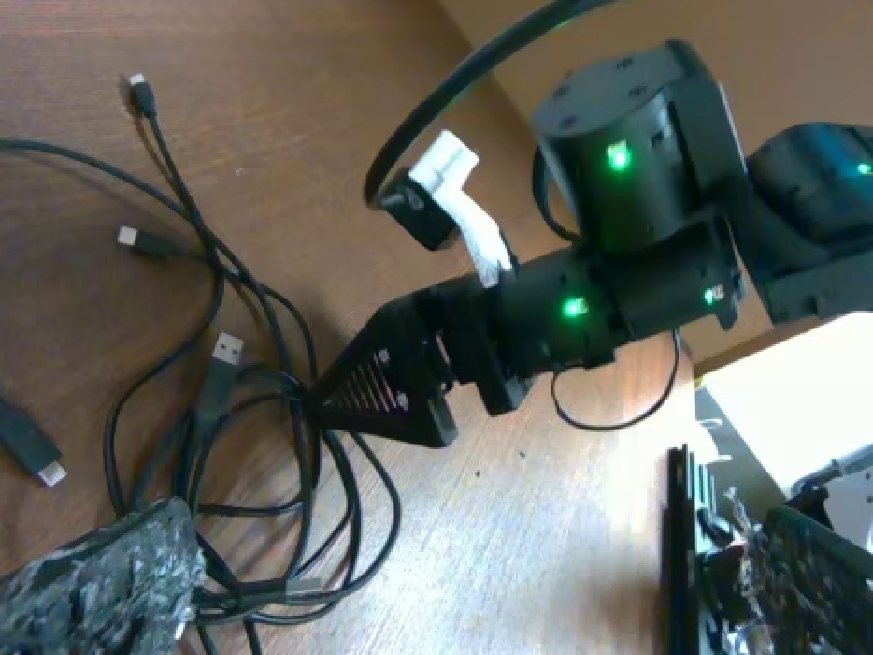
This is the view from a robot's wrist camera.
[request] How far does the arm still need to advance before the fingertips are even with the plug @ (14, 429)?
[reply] 10.6 cm
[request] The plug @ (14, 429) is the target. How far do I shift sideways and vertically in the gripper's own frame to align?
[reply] left by 17.0 cm; down by 5.8 cm
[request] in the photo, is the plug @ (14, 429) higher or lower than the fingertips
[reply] higher
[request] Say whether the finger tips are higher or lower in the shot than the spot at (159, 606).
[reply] higher
